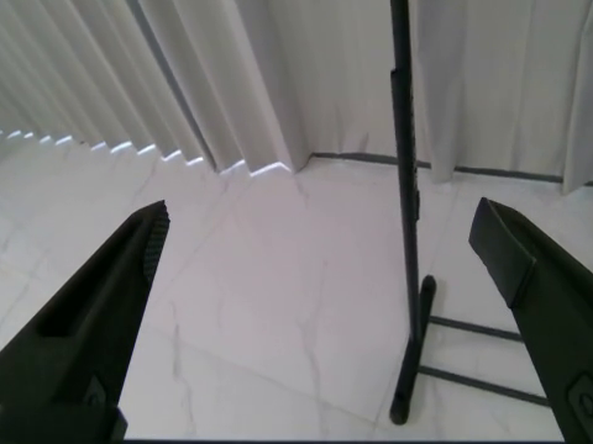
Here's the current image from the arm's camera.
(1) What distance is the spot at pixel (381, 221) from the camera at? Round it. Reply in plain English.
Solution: Estimated at 4 ft.
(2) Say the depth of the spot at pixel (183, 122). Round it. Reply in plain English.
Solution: The depth is 6 ft.
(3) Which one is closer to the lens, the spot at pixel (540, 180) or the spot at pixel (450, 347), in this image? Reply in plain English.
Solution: The spot at pixel (450, 347) is closer.
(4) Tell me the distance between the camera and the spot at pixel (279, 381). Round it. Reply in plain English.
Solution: Roughly 3 ft.
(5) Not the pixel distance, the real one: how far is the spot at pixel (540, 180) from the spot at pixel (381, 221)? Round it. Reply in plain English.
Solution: About 2 ft apart.
